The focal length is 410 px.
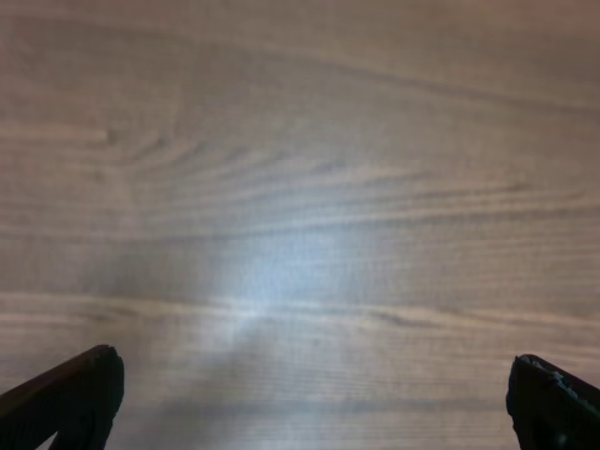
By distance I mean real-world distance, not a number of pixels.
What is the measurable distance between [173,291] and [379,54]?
0.278 meters

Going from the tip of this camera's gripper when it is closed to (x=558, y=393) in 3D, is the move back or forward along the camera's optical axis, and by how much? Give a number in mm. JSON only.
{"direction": "back", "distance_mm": 21}

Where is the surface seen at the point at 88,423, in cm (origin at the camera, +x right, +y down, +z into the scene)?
(-4.4, 4.1, 8.5)

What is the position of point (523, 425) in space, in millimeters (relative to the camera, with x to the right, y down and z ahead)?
(49, 44, 86)

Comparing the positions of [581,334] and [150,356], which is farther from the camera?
[581,334]

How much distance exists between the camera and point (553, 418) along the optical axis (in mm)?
76

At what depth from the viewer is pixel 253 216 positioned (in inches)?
12.62

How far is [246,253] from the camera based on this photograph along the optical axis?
314mm

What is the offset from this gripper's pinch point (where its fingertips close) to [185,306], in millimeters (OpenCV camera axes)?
(-86, 25, 202)

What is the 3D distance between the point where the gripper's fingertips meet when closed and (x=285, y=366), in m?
0.220

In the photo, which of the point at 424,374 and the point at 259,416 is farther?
the point at 424,374

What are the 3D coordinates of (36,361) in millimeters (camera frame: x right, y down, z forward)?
(-172, 90, 271)

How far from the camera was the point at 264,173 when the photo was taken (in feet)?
1.082

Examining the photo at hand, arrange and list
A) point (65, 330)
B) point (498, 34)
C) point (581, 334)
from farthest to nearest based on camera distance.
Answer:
point (498, 34)
point (581, 334)
point (65, 330)

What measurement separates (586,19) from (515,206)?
0.858 ft

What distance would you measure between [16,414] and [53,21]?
346 mm

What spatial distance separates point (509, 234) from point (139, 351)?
327mm

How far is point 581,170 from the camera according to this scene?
1.318 feet

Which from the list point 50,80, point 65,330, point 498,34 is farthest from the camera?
point 498,34

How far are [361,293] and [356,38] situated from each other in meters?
0.234

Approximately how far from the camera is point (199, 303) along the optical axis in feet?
0.982

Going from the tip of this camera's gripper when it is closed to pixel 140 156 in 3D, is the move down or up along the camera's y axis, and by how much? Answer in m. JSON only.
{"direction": "up", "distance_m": 0.085}

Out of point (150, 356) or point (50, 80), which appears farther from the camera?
point (50, 80)

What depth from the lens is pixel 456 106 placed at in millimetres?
384

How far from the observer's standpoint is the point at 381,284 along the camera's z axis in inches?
13.08

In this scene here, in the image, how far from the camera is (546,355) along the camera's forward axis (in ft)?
1.154

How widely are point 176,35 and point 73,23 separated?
0.252 ft
